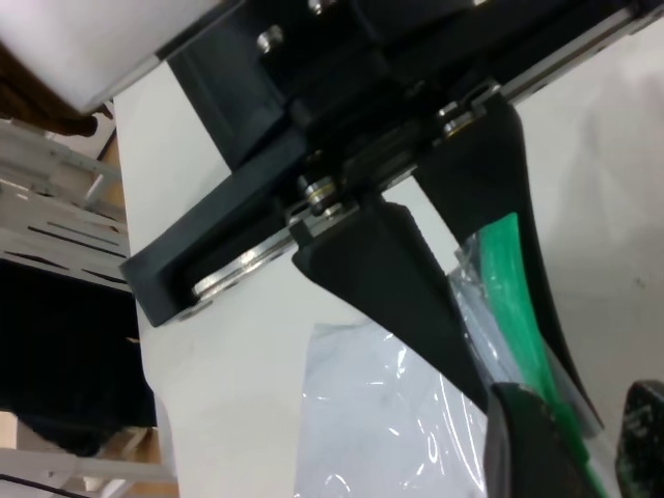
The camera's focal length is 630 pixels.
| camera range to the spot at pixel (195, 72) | 14 centimeters. |
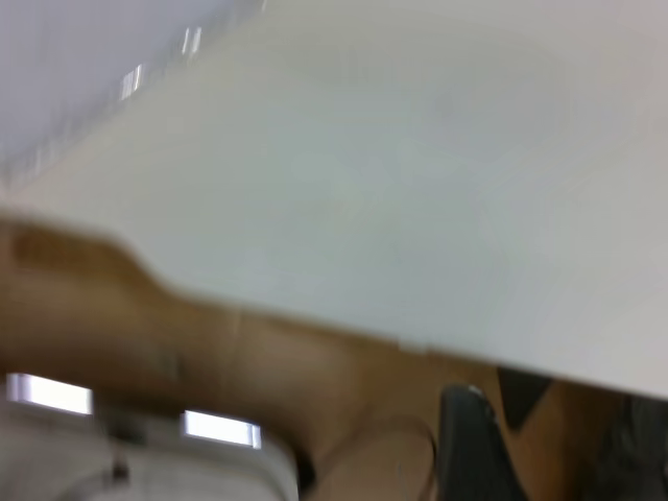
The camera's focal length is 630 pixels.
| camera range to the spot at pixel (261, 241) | 42 centimeters. |
